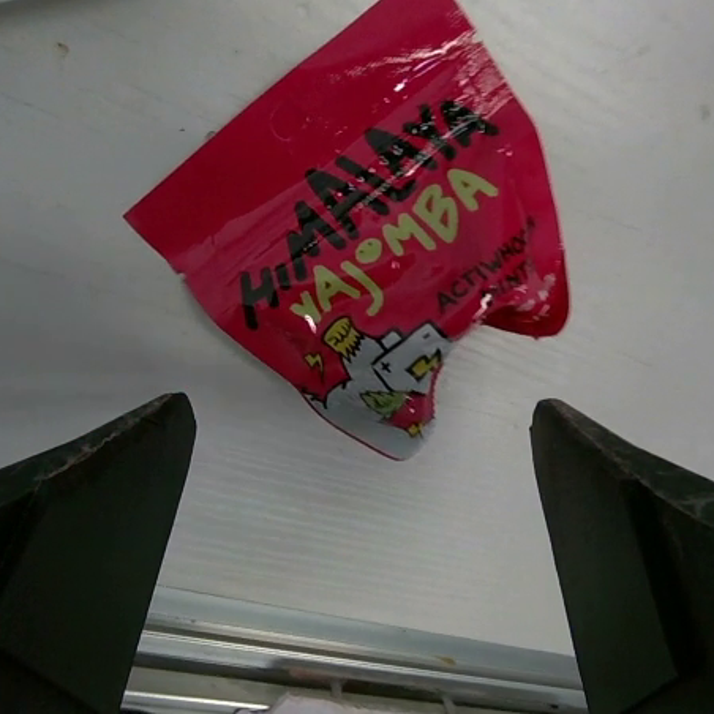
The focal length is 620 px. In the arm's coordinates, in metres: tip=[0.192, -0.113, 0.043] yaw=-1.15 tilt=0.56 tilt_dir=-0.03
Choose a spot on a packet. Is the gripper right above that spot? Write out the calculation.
Packet: at (367, 217)
Where the gripper would land: (355, 403)
Offset right in the picture ≈ 0.005 m
Offset up in the picture ≈ 0.044 m
Picture right, in the arm's axes = (cos(yaw), sin(yaw)) = (cos(-1.15), sin(-1.15)) = (0.408, -0.913)
Picture up, in the arm's axes = (-sin(yaw), cos(yaw)) = (0.913, 0.408)
Move = offset right × picture right + offset up × picture up = 0.005 × (0.408, -0.913) + 0.044 × (0.913, 0.408) = (0.042, 0.013) m
Target = tip + move = (0.192, -0.113) + (0.042, 0.013) = (0.234, -0.100) m
Length of the move = √(0.042² + 0.013²) = 0.044 m
Lined up (within 0.02 m)? 0.044 ≥ 0.02, so no
